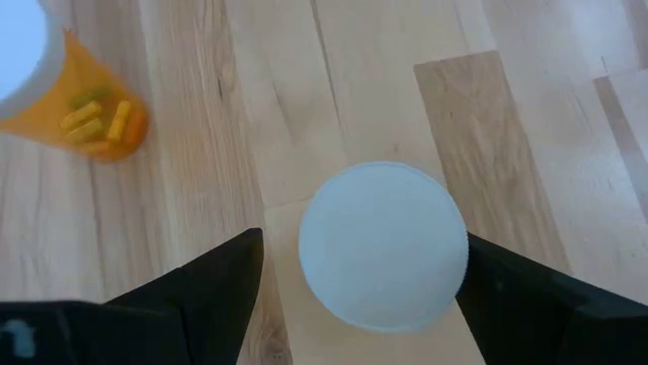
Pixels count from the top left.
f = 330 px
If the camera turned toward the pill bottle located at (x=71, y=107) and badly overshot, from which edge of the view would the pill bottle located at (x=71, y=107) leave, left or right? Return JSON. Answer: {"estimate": "right"}
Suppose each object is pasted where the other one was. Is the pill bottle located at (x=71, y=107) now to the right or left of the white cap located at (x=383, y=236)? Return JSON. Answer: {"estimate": "right"}
